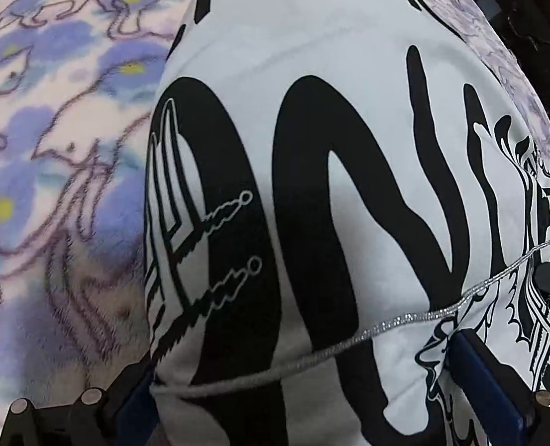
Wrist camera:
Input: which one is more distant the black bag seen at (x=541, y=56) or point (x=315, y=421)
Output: The black bag seen at (x=541, y=56)
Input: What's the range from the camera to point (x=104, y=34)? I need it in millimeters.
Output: 142 mm
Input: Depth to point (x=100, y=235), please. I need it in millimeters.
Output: 114 mm
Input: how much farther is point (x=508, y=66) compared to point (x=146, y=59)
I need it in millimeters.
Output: 236 mm
